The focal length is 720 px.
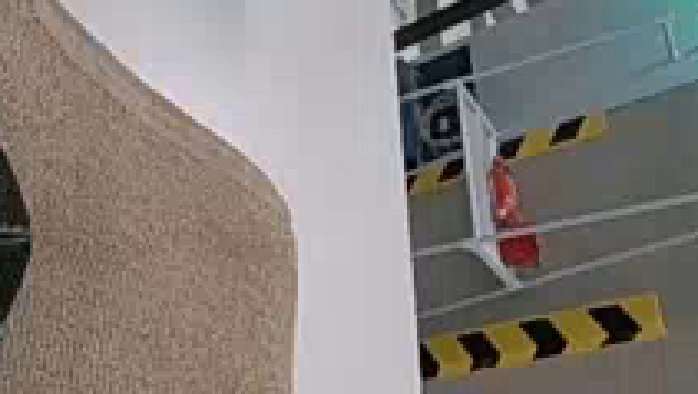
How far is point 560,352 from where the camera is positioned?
6.681ft

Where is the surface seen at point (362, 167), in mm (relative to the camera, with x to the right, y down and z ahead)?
(7, -20, 490)

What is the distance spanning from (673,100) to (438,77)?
0.826 metres

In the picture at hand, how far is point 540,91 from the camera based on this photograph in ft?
7.899

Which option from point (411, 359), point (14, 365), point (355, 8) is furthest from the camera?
point (355, 8)

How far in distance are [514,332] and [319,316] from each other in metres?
1.796

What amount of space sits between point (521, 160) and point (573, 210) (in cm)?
25.6

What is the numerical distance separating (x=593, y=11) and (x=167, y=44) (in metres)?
2.385

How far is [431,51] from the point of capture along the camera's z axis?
2.903 meters

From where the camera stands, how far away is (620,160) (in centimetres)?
216.5

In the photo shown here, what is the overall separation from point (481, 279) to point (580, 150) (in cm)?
49.2

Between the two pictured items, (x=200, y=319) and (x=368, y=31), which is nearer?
(x=200, y=319)

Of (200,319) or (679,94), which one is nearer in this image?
(200,319)

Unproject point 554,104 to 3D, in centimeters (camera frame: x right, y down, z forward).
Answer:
(63.6, -28.9, 236.2)

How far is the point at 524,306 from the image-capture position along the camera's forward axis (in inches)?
82.06

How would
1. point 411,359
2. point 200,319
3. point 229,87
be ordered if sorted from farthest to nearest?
point 411,359
point 229,87
point 200,319

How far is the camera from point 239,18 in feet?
1.337

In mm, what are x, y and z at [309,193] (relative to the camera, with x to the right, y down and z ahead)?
(-24, -2, 415)

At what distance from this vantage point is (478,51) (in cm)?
266.6

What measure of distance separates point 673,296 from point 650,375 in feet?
1.346

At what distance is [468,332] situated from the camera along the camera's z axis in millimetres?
2140

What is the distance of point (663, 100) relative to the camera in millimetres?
2188
